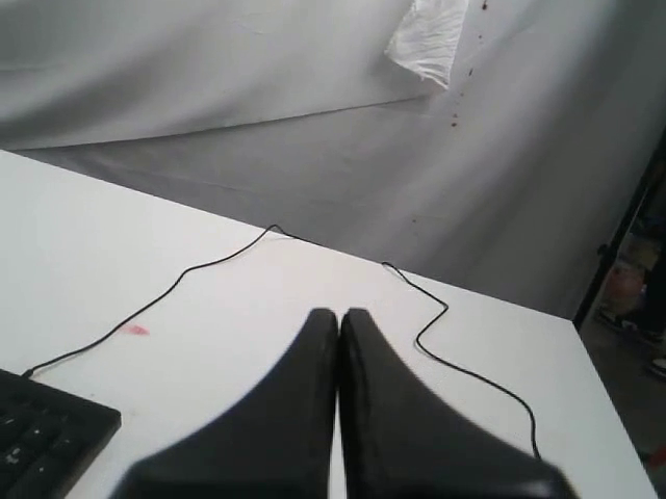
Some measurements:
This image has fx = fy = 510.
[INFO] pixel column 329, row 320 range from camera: 107 mm
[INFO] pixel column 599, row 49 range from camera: 1075 mm
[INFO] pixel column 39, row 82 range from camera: 1200 mm
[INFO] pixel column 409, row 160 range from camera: 1193 mm
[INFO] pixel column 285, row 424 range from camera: 68 mm
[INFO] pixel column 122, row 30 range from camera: 1141 mm
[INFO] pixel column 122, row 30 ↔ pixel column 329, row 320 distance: 1221 mm
